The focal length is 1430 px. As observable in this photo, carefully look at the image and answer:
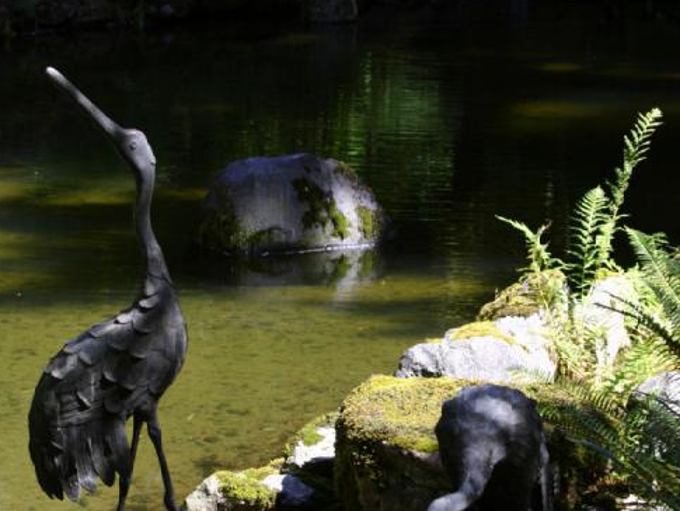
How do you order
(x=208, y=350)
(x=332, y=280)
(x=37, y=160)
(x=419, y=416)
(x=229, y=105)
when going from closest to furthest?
(x=419, y=416), (x=208, y=350), (x=332, y=280), (x=37, y=160), (x=229, y=105)

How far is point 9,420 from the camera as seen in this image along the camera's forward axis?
6.28 meters

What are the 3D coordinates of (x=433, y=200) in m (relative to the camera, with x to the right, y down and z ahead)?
(0.70, -0.41, 10.69)

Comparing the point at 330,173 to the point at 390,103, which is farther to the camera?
the point at 390,103

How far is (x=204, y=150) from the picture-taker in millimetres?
12304

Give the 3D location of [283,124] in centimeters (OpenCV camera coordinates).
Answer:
(-53, -125, 1365)

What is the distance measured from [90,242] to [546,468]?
5959 mm

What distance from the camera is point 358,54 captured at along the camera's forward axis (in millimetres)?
18958

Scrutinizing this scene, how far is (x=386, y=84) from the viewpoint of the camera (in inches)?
632

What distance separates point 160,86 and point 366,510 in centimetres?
1191

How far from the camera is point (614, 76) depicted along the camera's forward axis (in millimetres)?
16631

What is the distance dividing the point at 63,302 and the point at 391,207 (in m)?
3.17

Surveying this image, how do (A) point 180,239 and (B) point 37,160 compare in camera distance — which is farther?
(B) point 37,160

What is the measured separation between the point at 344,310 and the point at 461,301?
674mm

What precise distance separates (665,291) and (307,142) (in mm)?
8812

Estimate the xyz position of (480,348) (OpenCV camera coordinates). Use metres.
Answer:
(0.51, 0.34, 5.30)

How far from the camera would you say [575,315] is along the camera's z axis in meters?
5.51

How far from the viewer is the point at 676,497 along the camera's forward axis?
386 cm

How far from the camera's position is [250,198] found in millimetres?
9304

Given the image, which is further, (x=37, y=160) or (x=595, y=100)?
(x=595, y=100)

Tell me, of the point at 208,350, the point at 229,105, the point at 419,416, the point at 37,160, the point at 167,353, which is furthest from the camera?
the point at 229,105

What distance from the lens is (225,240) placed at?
9.22 meters

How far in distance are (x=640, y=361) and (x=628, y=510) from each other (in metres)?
0.53
